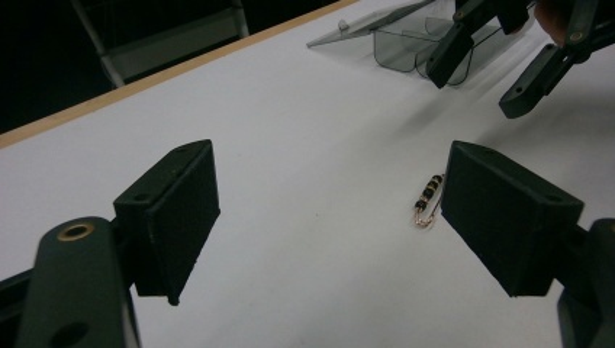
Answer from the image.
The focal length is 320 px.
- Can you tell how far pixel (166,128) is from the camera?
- 361 mm
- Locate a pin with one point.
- (427,197)
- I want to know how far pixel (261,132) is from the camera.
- 329 mm
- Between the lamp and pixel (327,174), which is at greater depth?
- no lamp in view
